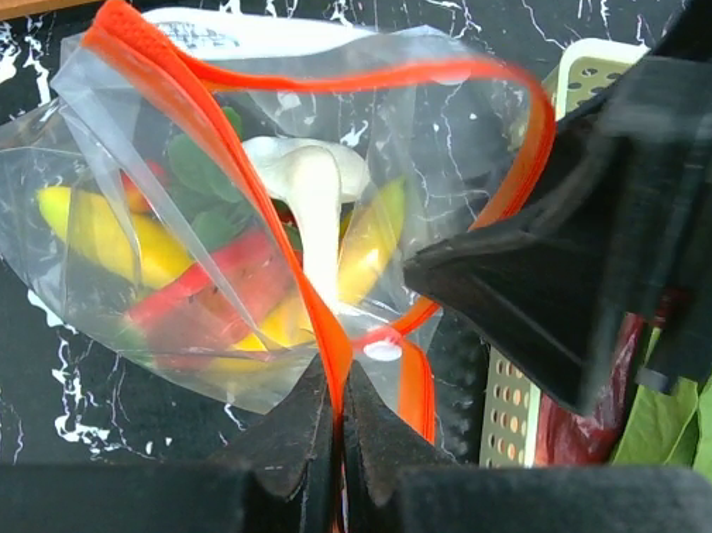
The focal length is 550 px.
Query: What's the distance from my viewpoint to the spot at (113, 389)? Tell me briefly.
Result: It's roughly 321 mm from the lens.
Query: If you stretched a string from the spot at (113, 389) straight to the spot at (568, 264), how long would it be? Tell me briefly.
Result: ~276 mm
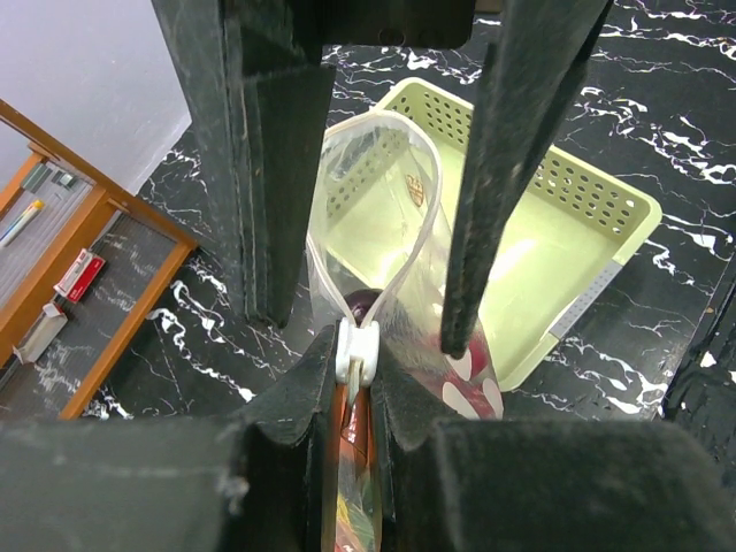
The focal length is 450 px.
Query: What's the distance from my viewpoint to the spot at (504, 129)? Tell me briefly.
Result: It's roughly 66 mm from the lens.
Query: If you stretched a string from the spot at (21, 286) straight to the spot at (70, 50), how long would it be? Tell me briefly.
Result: ~317 mm
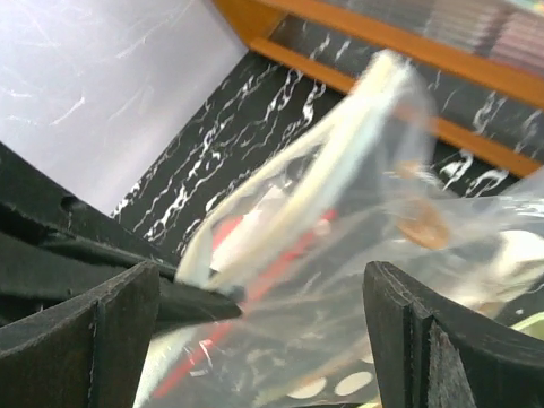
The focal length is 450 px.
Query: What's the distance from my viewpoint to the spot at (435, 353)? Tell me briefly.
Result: It's roughly 82 mm from the lens.
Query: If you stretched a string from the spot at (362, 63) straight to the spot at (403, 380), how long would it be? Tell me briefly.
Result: ~572 mm
